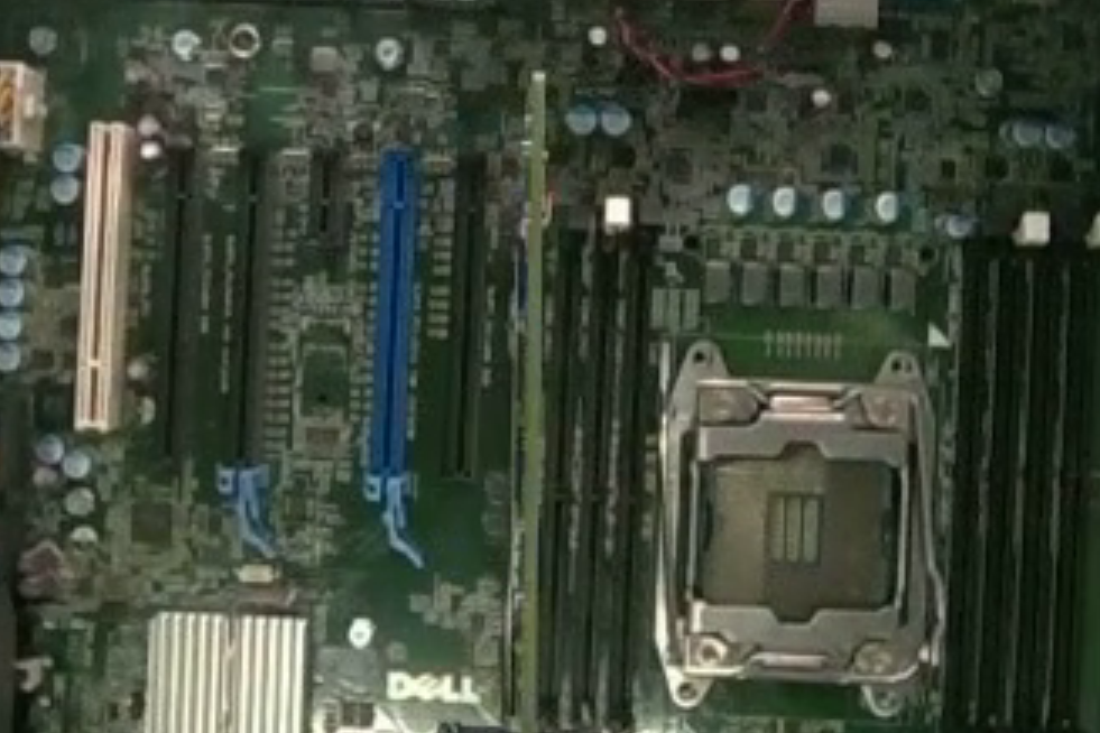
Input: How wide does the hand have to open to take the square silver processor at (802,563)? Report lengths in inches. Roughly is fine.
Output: 3
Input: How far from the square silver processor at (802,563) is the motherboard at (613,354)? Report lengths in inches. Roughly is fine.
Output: 3
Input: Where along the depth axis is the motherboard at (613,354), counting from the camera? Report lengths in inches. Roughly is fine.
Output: 15
